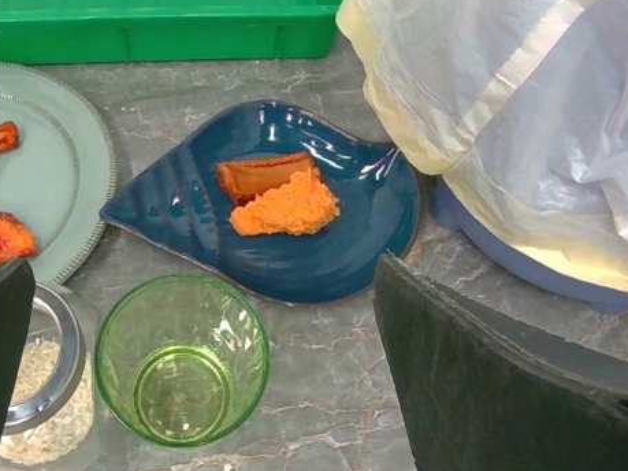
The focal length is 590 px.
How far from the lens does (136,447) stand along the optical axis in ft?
1.105

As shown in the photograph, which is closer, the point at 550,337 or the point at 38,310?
the point at 550,337

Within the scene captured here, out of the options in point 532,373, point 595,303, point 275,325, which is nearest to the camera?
point 532,373

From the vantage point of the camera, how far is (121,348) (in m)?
0.304

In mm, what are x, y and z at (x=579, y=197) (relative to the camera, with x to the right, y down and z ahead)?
(125, -19, 310)

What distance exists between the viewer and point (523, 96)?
281mm

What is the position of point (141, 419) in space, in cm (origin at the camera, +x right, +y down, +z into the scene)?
(-10.1, 10.8, 33.9)

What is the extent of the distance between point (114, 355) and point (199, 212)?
135 millimetres

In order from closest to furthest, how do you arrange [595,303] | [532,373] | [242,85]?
[532,373]
[595,303]
[242,85]

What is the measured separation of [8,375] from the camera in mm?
124

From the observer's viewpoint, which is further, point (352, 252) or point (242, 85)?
point (242, 85)

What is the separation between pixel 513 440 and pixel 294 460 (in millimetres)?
285

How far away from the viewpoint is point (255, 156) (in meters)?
0.423

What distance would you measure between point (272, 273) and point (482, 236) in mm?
139

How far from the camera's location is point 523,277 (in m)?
0.418

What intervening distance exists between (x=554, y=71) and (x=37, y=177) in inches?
12.70

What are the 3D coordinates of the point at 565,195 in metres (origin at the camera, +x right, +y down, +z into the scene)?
(0.120, -0.020, 0.312)

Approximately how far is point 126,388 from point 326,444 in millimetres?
123

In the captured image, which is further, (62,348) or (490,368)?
(62,348)

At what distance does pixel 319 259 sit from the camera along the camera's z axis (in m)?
0.400

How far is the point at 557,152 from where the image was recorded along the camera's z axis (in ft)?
0.978

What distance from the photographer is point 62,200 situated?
15.22 inches
